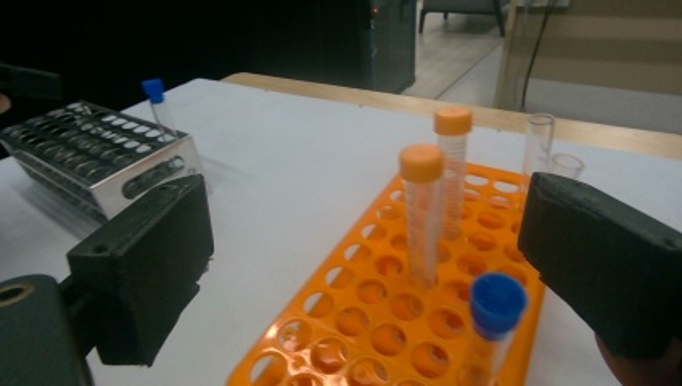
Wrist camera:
Depth-wise, of the blue-capped tube at <493, 320> and point <127, 124>, the nearer is the blue-capped tube at <493, 320>.
Of point <504, 319> and point <480, 253>, the lower depth value goes to point <504, 319>.
Along the camera's viewing axis, point <427, 245> is 18.5 cm out.
Seen from the camera, point <103, 63> lies at a depth of 87.3 cm.
In camera coordinates, point <304, 18> has a depth of 139.8 cm.
